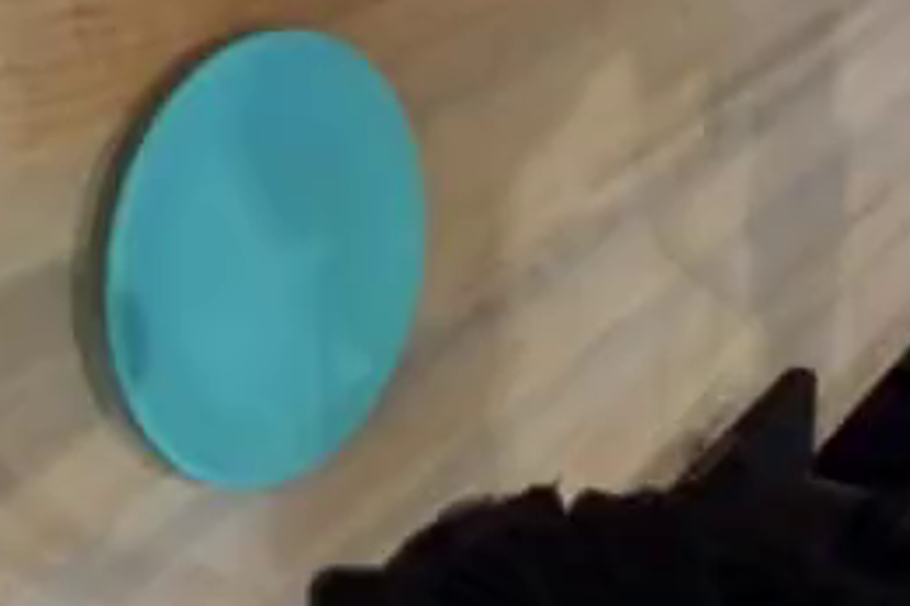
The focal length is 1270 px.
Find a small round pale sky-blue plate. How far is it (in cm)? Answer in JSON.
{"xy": [264, 236], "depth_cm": 31.8}
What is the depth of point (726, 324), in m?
0.552
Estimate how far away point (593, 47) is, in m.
0.421
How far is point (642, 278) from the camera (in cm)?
48.4
